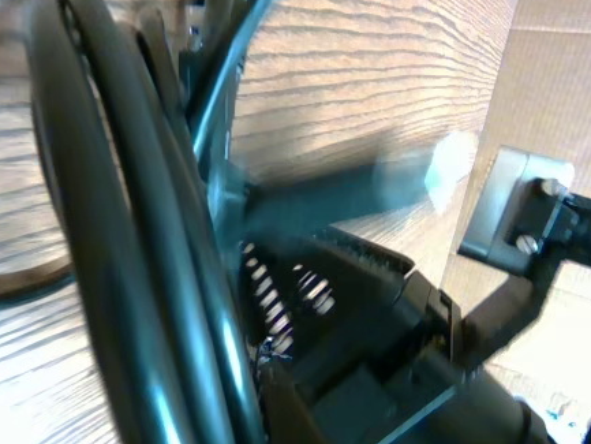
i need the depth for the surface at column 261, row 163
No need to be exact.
Somewhere near 22 cm.
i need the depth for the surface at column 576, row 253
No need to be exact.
Somewhere near 14 cm.
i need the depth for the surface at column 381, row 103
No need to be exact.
Somewhere near 34 cm.
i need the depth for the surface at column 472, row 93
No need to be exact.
Somewhere near 60 cm.
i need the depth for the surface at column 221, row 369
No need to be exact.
Somewhere near 6 cm.
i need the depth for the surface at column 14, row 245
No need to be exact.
Somewhere near 12 cm.
